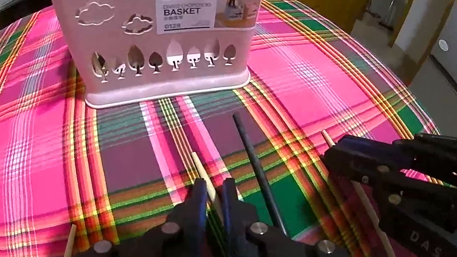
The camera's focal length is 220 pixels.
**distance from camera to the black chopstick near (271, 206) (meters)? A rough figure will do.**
Looks like 0.12 meters.

